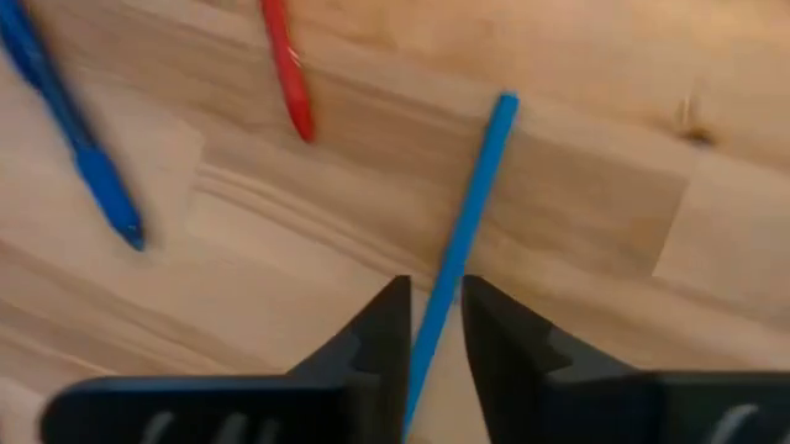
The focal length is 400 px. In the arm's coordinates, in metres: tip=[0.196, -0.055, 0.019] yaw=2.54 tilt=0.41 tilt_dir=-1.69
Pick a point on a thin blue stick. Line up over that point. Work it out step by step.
Thin blue stick: at (475, 196)
Where the gripper would land: (451, 274)
Error right in the image ≈ 0.007 m
Error up in the image ≈ 0.028 m
Image right, in the arm's axes = (cos(yaw), sin(yaw)) = (cos(2.54), sin(2.54)) = (-0.824, 0.566)
Image up, in the arm's axes = (-sin(yaw), cos(yaw)) = (-0.566, -0.824)
Move = error right · image right + error up · image up = 0.007 · (-0.824, 0.566) + 0.028 · (-0.566, -0.824) = (-0.022, -0.019) m
New position = tip + move = (0.196, -0.055) + (-0.022, -0.019) = (0.174, -0.074) m
Length of the move = √((-0.022)² + (-0.019)²) = 0.029 m
Lined up to begin with (within 0.02 m)? 0.029 ≥ 0.02, so no
